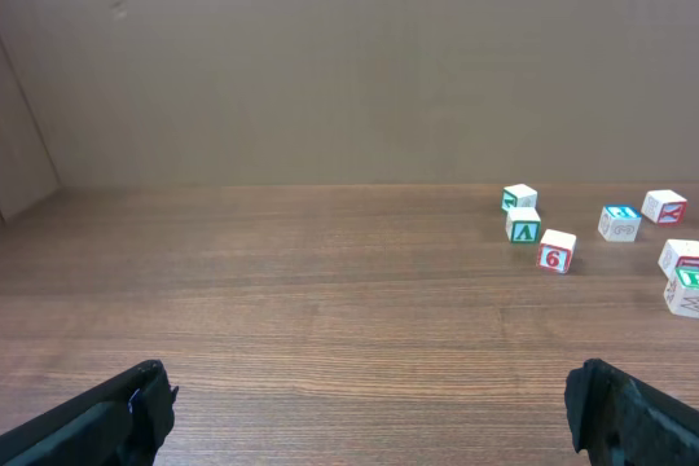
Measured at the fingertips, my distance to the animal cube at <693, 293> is 14.3 inches.
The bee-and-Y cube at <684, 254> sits 15.3 inches from the camera.
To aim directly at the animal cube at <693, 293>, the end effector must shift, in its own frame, down.
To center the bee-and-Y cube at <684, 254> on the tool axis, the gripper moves 11.3 inches right and 4.5 inches down.
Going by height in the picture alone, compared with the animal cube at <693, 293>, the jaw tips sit lower.
